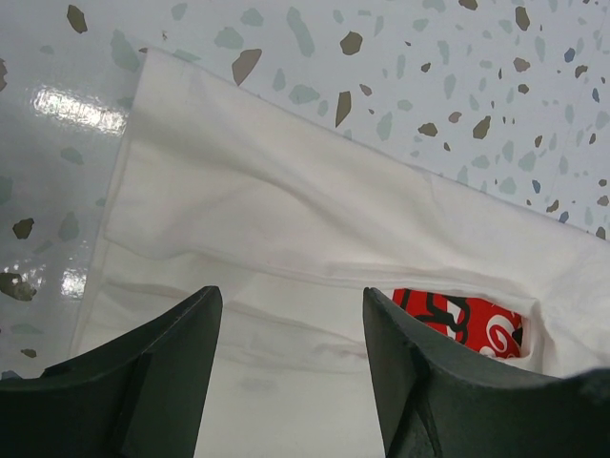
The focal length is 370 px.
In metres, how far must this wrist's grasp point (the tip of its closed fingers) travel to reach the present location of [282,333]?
0.135

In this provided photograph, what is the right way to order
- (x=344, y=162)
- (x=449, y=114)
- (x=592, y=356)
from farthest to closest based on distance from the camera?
1. (x=592, y=356)
2. (x=449, y=114)
3. (x=344, y=162)

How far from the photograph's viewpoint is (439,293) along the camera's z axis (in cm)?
32.6

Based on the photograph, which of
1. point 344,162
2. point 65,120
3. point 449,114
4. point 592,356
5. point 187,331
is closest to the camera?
point 187,331

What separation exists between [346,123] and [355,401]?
223mm

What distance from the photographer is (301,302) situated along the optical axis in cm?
27.6

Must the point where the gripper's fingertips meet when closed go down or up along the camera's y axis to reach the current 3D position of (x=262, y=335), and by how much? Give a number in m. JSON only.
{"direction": "down", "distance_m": 0.050}

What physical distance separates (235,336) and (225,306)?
0.076 ft

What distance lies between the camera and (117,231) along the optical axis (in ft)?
0.725

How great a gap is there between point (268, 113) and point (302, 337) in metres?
0.163

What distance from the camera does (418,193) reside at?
11.57 inches

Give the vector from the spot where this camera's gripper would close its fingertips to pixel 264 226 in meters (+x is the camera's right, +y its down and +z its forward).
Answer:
(-0.024, -0.028, 0.108)

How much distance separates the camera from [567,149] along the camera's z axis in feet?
1.204

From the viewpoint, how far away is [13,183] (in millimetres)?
198

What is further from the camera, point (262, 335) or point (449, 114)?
point (449, 114)

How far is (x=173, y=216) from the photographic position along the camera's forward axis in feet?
0.763

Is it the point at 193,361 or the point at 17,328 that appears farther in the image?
the point at 17,328

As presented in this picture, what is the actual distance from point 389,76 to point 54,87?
21.6cm

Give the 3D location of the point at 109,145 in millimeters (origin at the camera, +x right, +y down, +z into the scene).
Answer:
(-117, -50, 213)

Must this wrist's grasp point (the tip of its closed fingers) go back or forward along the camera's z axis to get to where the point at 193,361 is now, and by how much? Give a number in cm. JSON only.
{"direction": "back", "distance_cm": 3.7}

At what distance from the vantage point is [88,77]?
20.5cm

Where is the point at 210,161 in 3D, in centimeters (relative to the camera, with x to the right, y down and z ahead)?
(-6.4, -4.5, 23.6)

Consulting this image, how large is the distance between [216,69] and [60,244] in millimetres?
140

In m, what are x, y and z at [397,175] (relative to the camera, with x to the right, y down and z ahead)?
(0.066, -0.043, 0.282)

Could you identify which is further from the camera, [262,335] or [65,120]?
[262,335]

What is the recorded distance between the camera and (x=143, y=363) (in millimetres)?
77

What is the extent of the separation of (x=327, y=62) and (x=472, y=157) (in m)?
0.153
